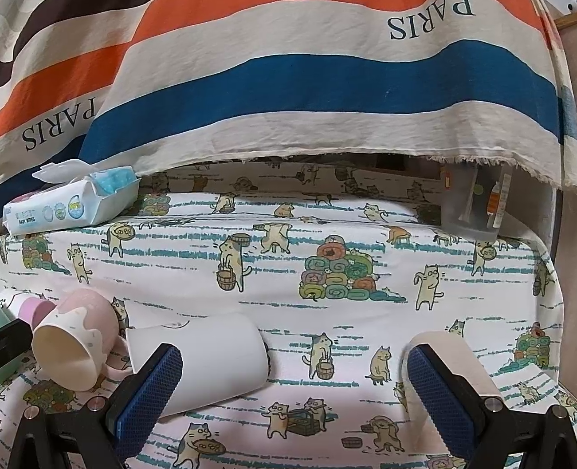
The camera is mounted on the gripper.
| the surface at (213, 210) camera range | 326 mm |
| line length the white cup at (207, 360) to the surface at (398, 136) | 285 mm |
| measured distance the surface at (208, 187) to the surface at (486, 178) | 360 mm |
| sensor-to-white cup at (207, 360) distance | 189 mm |
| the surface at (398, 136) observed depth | 267 mm |
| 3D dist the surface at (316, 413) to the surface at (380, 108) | 310 mm |
